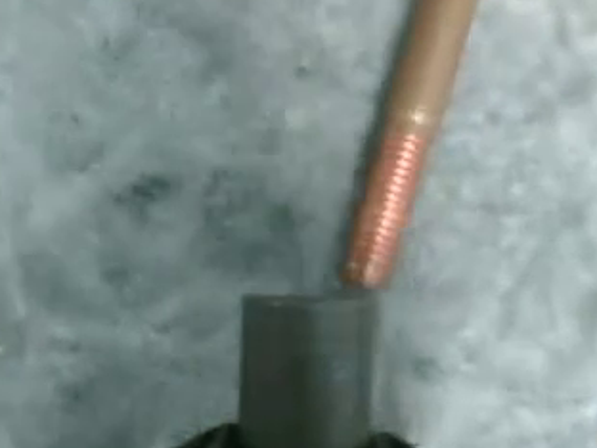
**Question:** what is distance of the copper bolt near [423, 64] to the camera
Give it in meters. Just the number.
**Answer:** 0.150

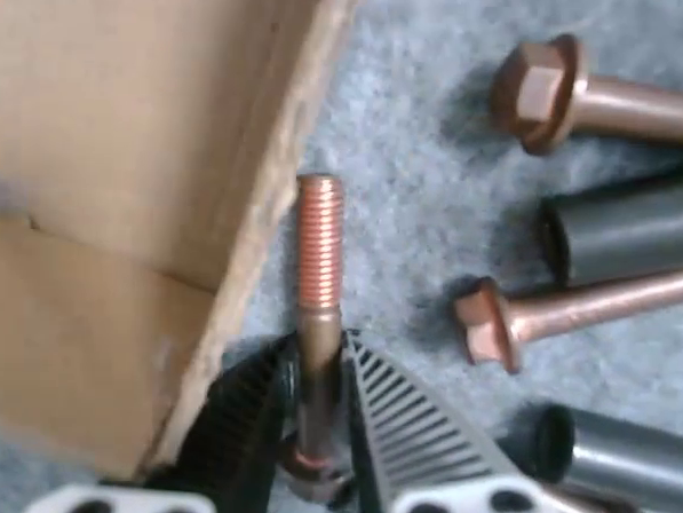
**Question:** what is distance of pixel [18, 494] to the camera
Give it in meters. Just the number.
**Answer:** 0.140

